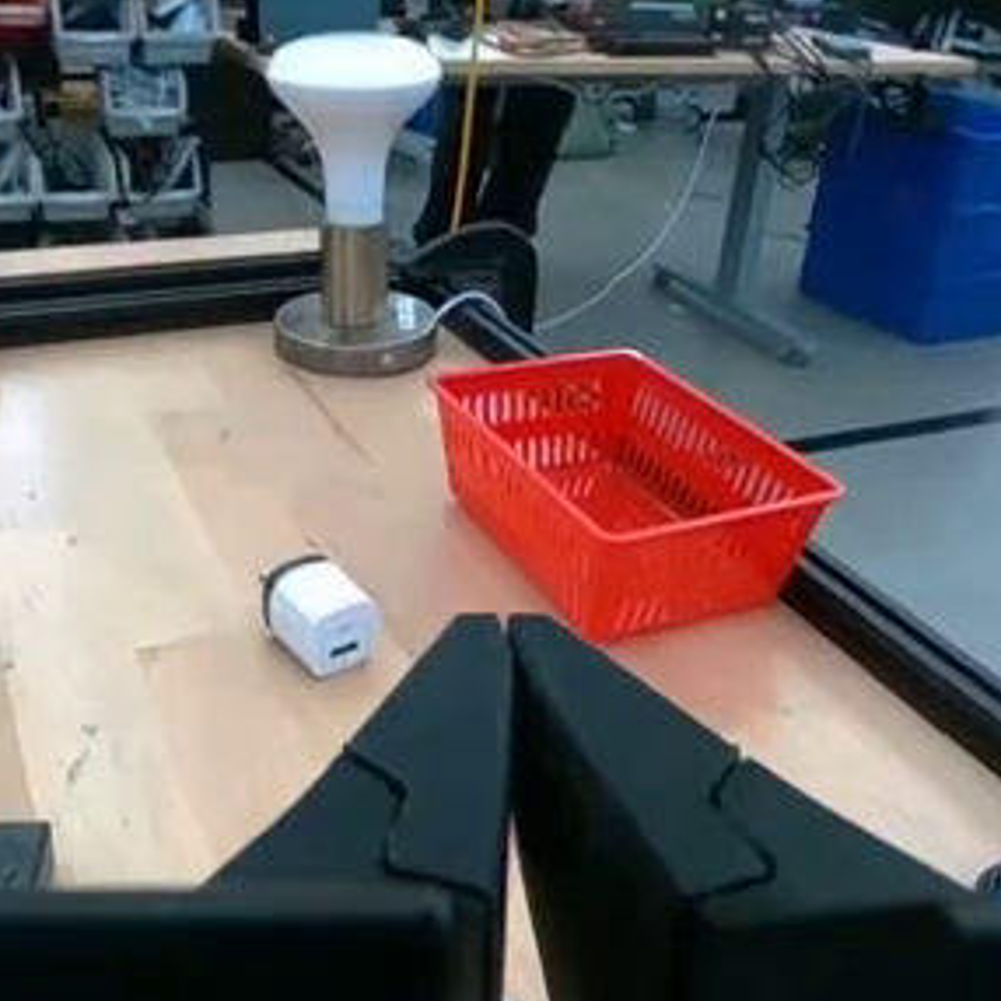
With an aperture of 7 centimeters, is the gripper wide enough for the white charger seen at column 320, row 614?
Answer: Yes
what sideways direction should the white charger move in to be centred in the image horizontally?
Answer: Right
